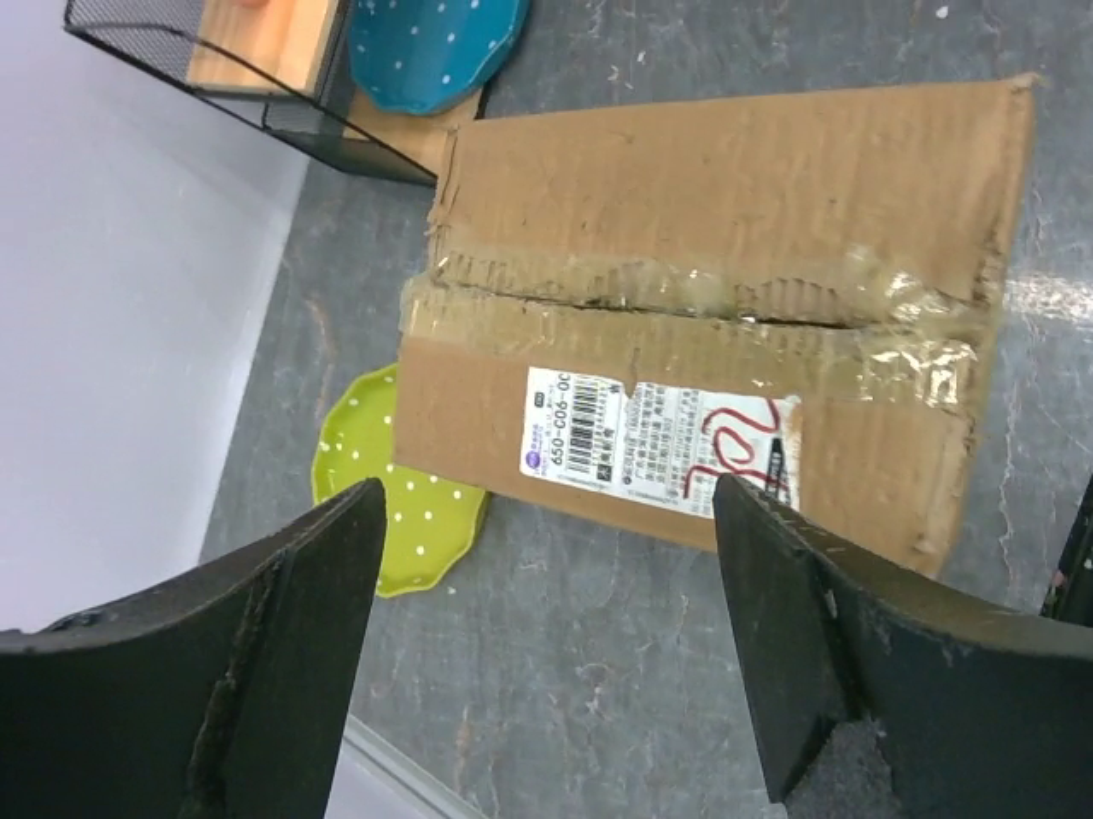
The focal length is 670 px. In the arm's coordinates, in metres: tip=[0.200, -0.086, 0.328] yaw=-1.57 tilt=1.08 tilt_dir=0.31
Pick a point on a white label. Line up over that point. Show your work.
White label: at (658, 444)
Where the gripper would land: (724, 493)
Error right in the image ≈ -0.027 m
Error up in the image ≈ 0.020 m
Image right, in the arm's axes = (cos(yaw), sin(yaw)) = (cos(-1.57), sin(-1.57)) = (0.001, -1.000)
Image up, in the arm's axes = (-sin(yaw), cos(yaw)) = (1.000, 0.001)
Move = error right * image right + error up * image up = -0.027 * (0.001, -1.000) + 0.020 * (1.000, 0.001) = (0.020, 0.027) m
Target = tip + move = (0.200, -0.086) + (0.020, 0.027) = (0.220, -0.059) m
Length of the move = sqrt(0.020^2 + 0.027^2) = 0.034 m
Lined up before the move (within 0.02 m)? 0.034 >= 0.02, so no
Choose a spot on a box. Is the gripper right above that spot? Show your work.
Box: at (677, 294)
Where the gripper would land: (724, 493)
Error right in the image ≈ -0.018 m
Error up in the image ≈ 0.084 m
Image right, in the arm's axes = (cos(yaw), sin(yaw)) = (cos(-1.57), sin(-1.57)) = (0.001, -1.000)
Image up, in the arm's axes = (-sin(yaw), cos(yaw)) = (1.000, 0.001)
Move = error right * image right + error up * image up = -0.018 * (0.001, -1.000) + 0.084 * (1.000, 0.001) = (0.084, 0.018) m
Target = tip + move = (0.200, -0.086) + (0.084, 0.018) = (0.284, -0.068) m
Length of the move = sqrt(0.084^2 + 0.018^2) = 0.086 m
Lined up (within 0.02 m)? 0.086 >= 0.02, so no
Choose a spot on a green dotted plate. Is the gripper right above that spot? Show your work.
Green dotted plate: at (434, 512)
Where the gripper would land: (724, 493)
Error right in the image ≈ -0.298 m
Error up in the image ≈ -0.016 m
Image right, in the arm's axes = (cos(yaw), sin(yaw)) = (cos(-1.57), sin(-1.57)) = (0.001, -1.000)
Image up, in the arm's axes = (-sin(yaw), cos(yaw)) = (1.000, 0.001)
Move = error right * image right + error up * image up = -0.298 * (0.001, -1.000) + (-0.016) * (1.000, 0.001) = (-0.016, 0.298) m
Target = tip + move = (0.200, -0.086) + (-0.016, 0.298) = (0.184, 0.212) m
Length of the move = sqrt((-0.016)^2 + 0.298^2) = 0.298 m
Lined up (within 0.02 m)? 0.298 >= 0.02, so no
